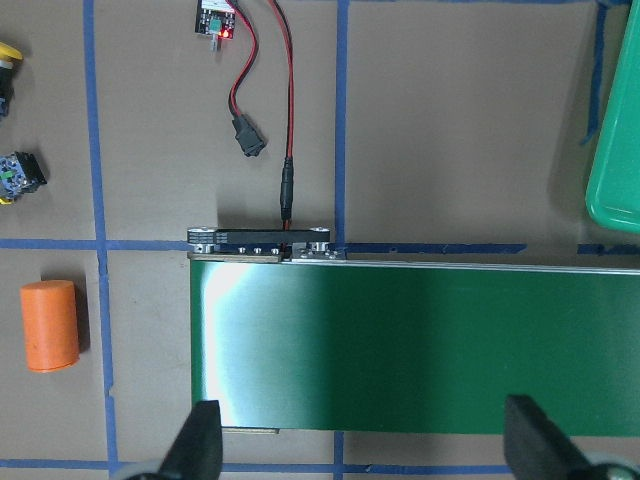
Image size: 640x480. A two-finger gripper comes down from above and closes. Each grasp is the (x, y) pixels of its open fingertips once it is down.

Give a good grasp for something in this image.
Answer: [[230, 148], [264, 123]]

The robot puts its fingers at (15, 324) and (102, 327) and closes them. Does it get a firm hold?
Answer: Yes

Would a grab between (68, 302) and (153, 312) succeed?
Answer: No

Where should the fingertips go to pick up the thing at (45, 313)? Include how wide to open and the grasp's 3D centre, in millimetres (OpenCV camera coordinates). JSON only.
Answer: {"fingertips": [[16, 316], [100, 315]], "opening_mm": 86, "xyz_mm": [-264, 74, 462]}

